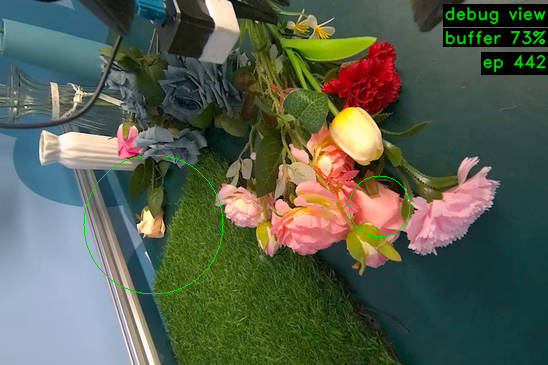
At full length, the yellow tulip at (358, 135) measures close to 4.3 centimetres.
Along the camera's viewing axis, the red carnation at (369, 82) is 22.2 centimetres out.
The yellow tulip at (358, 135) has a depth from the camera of 20.3 centimetres.
